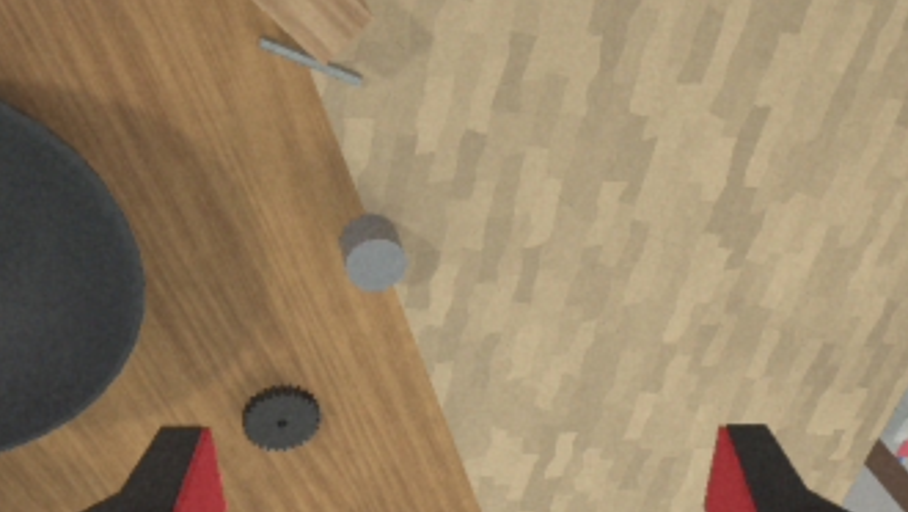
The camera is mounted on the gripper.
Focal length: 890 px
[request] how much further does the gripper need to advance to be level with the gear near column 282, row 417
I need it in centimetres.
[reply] 26.7 centimetres
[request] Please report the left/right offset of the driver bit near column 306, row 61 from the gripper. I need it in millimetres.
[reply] left: 69 millimetres
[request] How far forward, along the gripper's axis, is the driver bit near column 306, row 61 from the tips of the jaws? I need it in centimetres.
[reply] 27.2 centimetres
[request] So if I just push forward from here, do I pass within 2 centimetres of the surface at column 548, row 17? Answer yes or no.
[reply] no
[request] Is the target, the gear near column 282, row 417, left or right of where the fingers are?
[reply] left
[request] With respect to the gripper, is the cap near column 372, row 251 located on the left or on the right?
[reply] left
